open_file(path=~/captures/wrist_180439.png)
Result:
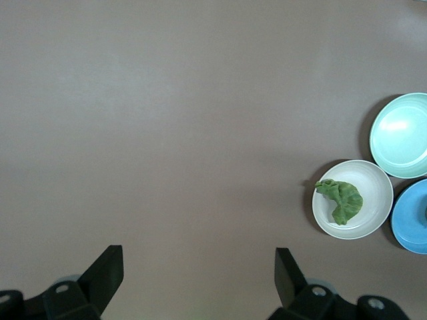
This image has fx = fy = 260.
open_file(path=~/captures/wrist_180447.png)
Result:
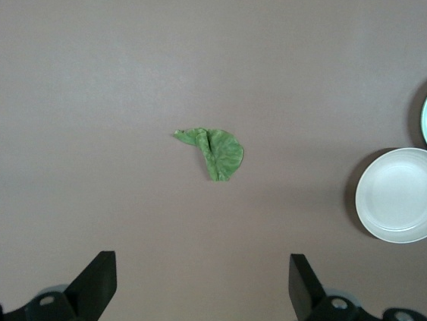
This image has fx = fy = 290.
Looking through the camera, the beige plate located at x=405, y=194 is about 59.1cm away.
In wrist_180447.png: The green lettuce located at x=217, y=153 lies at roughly 60.1cm from the camera.
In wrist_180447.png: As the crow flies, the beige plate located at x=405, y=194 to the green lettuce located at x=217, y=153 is 39.5cm.
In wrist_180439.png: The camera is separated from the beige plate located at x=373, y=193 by 62.9cm.
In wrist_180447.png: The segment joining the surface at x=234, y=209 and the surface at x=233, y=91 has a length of 24.7cm.
